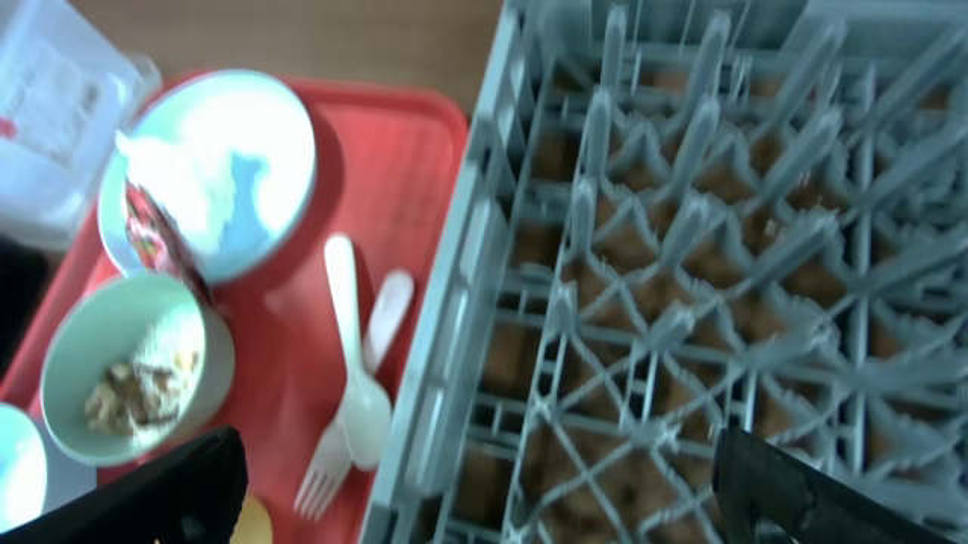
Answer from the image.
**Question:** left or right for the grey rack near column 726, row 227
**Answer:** right

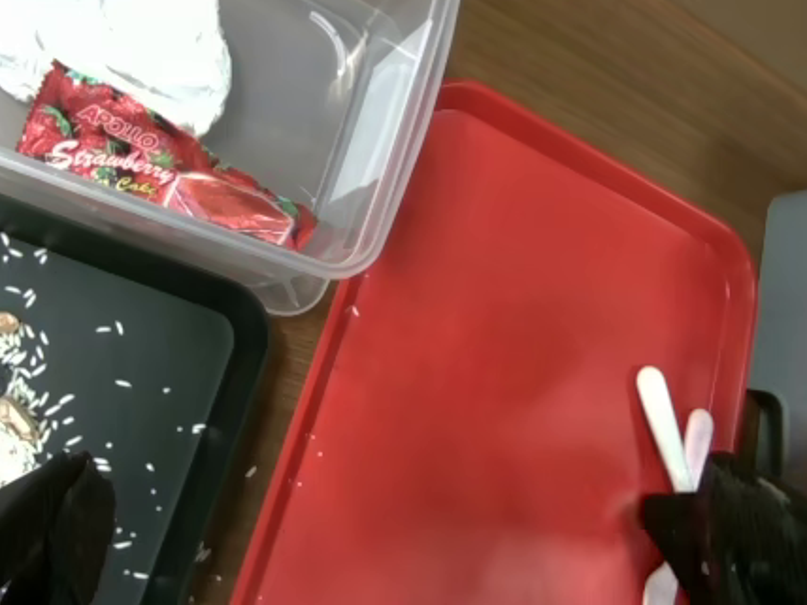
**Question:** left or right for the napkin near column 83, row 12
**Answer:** left

